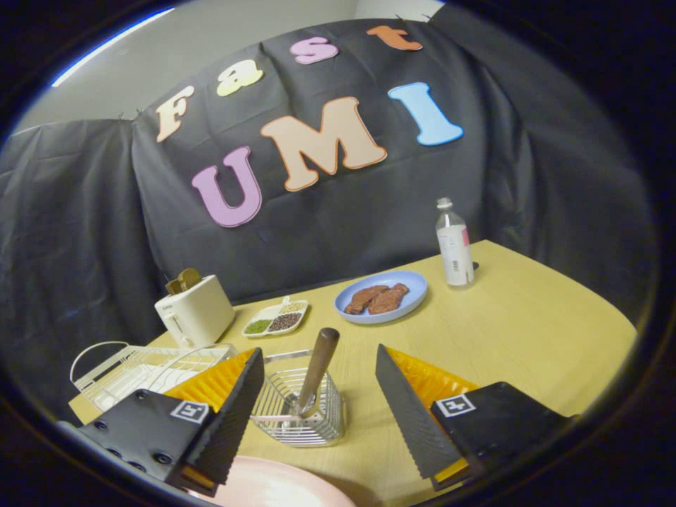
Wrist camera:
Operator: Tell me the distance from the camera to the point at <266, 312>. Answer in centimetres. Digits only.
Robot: 58.0
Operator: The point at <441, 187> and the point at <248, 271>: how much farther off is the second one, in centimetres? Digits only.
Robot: 20.1
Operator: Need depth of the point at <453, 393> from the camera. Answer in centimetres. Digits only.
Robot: 7.9
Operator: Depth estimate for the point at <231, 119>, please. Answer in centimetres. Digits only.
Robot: 72.2
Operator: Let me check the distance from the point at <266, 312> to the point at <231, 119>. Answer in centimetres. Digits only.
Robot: 86.6
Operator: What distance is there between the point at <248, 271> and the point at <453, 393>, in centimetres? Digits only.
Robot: 87.3
